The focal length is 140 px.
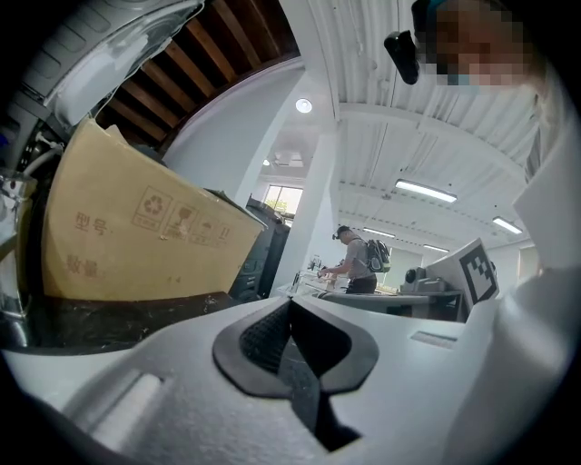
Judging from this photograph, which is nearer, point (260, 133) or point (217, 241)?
point (217, 241)

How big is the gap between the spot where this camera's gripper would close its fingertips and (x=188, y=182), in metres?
0.272

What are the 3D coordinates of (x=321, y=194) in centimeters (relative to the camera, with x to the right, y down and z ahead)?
(35.0, -38.8, 142.7)

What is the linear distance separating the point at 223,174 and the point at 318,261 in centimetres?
521.1

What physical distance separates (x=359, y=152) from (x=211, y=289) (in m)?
2.653

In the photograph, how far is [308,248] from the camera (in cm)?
134.5

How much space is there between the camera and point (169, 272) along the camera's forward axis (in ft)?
0.766

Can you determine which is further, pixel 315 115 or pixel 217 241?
pixel 315 115

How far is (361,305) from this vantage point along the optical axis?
10.3 centimetres

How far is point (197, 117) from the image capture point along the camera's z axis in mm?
1285

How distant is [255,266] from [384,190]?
10.501ft

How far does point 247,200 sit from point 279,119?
0.593 meters

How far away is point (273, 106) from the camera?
2.502 ft

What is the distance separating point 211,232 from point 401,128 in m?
2.344

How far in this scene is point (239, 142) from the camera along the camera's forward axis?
0.759 m

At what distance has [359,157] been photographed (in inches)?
83.23

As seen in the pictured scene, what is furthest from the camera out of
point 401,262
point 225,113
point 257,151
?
point 401,262

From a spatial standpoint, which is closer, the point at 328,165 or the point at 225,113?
the point at 225,113

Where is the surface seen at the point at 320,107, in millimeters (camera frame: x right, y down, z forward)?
(365, -1467, 1283)

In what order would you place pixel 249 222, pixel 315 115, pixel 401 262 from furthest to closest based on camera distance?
1. pixel 401 262
2. pixel 315 115
3. pixel 249 222

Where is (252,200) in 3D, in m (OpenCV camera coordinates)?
(-0.257, -0.215, 0.934)

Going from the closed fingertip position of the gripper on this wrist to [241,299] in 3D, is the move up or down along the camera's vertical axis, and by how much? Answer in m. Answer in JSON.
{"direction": "down", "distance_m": 0.502}

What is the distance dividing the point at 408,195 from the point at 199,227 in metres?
3.799

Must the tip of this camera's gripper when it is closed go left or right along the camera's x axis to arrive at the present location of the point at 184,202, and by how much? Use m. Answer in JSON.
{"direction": "left", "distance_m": 0.208}

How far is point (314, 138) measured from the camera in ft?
8.391

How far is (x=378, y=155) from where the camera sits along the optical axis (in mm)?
1895

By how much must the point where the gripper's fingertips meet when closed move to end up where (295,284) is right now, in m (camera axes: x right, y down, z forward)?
(0.038, 0.346, 0.859)
